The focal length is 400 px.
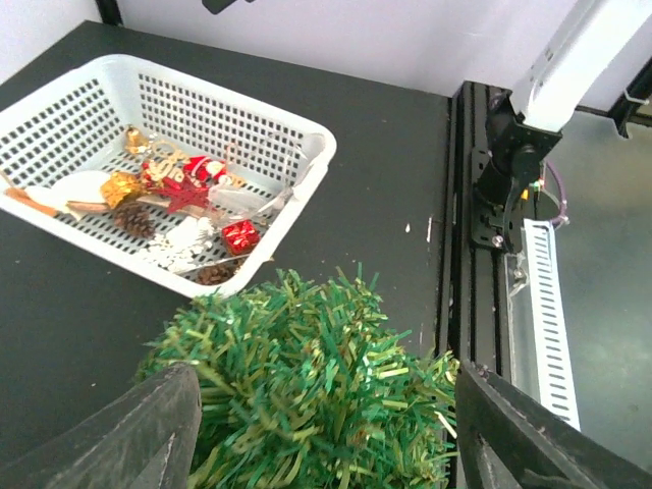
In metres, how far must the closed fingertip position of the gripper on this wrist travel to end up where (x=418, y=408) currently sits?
0.096

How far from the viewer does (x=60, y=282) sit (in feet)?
1.453

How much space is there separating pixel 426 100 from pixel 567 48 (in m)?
0.351

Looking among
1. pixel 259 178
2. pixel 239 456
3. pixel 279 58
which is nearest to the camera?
pixel 239 456

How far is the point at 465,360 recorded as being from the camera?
0.437 metres

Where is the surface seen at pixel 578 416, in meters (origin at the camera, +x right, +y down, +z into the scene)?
(0.265, 0.178, 0.417)

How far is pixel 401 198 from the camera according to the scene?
0.576 meters

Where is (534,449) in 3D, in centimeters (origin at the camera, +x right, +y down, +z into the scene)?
(3.2, 3.1, 6.0)

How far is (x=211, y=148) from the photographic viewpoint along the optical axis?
554mm

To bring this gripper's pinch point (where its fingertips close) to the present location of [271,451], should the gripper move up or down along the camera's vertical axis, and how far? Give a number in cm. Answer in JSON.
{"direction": "down", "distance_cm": 4.6}

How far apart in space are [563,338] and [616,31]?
0.324m

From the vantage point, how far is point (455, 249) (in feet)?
1.757

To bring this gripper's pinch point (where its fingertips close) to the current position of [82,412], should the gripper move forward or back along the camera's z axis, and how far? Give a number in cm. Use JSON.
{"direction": "forward", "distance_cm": 27.4}

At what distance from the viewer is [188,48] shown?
0.747 metres

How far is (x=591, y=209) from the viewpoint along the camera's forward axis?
23.70 inches

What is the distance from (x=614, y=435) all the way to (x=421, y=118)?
0.523m

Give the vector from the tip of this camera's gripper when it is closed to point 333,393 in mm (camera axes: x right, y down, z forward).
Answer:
(2, 26, 65)

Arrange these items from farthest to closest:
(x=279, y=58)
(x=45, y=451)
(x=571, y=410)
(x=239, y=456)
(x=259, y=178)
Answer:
1. (x=279, y=58)
2. (x=259, y=178)
3. (x=571, y=410)
4. (x=239, y=456)
5. (x=45, y=451)

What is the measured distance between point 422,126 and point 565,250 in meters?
0.299

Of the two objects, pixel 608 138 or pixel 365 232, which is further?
pixel 608 138

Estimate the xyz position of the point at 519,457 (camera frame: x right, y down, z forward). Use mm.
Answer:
(32, 35, 65)

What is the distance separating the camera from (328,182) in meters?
0.578

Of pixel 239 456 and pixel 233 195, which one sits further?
pixel 233 195

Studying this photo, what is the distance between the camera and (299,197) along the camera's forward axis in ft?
1.323

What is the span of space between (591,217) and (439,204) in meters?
0.234

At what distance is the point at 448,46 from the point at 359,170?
33.9cm

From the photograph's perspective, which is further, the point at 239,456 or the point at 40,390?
the point at 40,390
